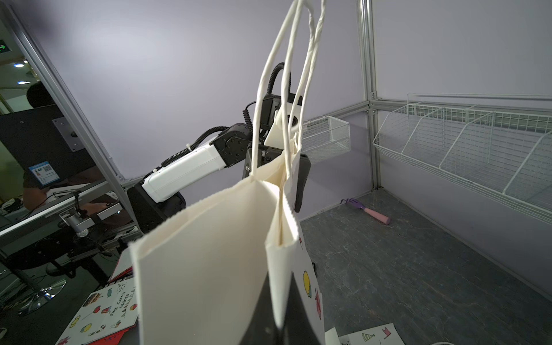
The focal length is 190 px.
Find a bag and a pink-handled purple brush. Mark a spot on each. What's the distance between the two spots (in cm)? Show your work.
Bag: at (242, 309), depth ≈ 6.8 cm
Pink-handled purple brush: at (353, 201), depth ≈ 87.6 cm
Gap in the image plane ≈ 37.1 cm
Depth gap = 87.6 - 6.8 = 80.8 cm
Total distance = sqrt(gap in the image plane^2 + depth gap^2) = sqrt(37.1^2 + 80.8^2) = 88.9 cm
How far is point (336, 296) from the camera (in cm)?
56.3
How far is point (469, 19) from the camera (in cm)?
44.2
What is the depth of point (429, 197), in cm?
68.2
